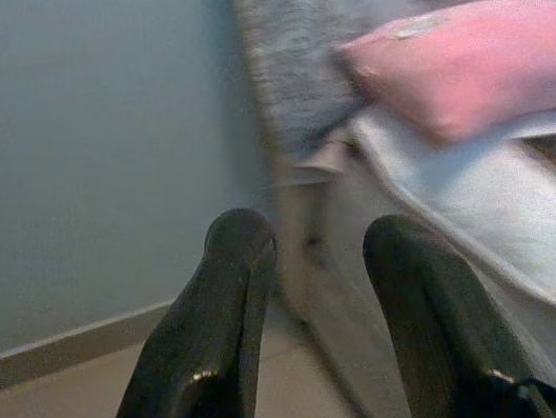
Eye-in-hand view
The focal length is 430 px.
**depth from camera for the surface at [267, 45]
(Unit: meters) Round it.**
about 0.65m

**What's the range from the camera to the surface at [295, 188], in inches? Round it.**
about 31in

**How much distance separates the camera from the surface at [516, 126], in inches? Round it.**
about 23in

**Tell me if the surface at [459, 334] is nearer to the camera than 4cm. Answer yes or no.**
no

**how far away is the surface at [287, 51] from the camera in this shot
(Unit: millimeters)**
about 650mm

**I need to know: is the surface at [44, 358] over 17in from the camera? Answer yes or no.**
yes

